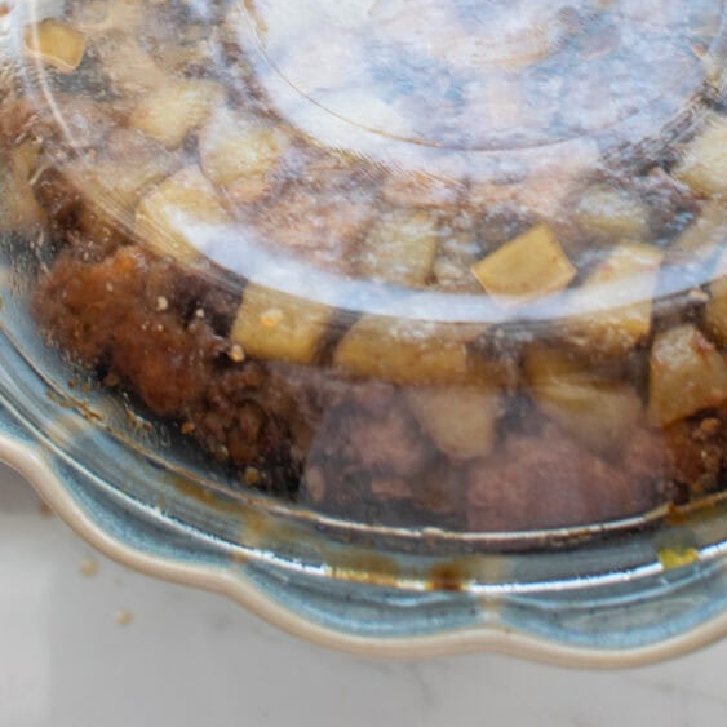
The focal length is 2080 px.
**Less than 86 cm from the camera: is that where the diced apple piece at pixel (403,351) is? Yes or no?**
yes

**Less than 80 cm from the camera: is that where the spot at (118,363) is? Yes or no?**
yes

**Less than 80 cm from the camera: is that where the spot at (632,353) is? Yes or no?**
yes

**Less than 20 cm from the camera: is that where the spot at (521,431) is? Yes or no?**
no

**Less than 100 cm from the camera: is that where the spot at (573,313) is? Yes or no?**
yes

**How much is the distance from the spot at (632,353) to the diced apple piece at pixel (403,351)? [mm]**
I'd say 52 mm.

